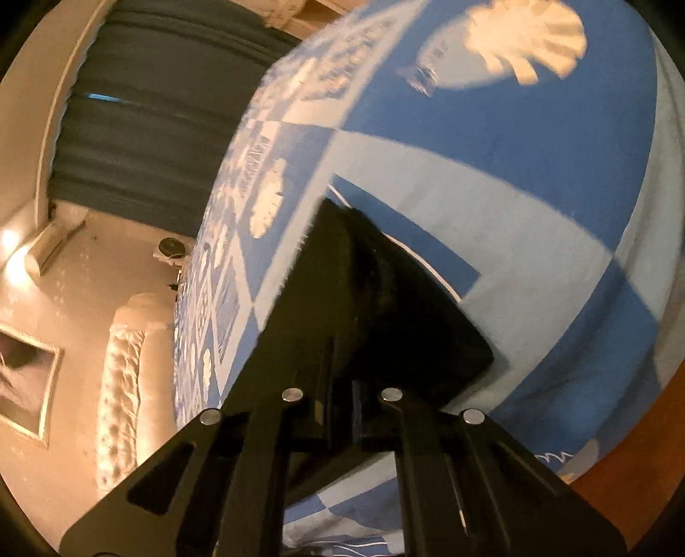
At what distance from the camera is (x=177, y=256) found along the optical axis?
2.455 meters

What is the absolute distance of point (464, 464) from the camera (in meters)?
0.051

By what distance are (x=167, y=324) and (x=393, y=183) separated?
200.9 centimetres

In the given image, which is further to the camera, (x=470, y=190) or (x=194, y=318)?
(x=194, y=318)

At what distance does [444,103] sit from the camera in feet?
0.381

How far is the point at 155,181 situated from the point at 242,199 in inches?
108.32

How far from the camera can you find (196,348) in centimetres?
65.1

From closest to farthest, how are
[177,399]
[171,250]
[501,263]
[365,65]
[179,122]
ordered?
1. [501,263]
2. [365,65]
3. [177,399]
4. [179,122]
5. [171,250]

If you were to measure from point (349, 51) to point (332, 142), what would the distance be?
172 mm

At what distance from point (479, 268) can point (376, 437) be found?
0.070 m

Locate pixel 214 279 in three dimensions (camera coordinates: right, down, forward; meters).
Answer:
(-0.294, 0.009, 0.556)

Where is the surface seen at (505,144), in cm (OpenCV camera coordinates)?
(6.9, -5.6, 8.6)

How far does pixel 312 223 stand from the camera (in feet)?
0.658

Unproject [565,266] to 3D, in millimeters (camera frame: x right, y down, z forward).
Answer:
(73, -3, 63)

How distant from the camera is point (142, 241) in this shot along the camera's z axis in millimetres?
2528

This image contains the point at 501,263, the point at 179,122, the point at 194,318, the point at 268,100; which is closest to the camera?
the point at 501,263

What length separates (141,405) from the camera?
1.052 m

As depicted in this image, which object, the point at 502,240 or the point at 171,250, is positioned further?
the point at 171,250

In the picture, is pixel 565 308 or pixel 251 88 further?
pixel 251 88

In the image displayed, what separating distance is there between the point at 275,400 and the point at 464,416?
5.7 cm

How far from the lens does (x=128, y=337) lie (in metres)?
1.377

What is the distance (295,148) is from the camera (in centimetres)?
28.9
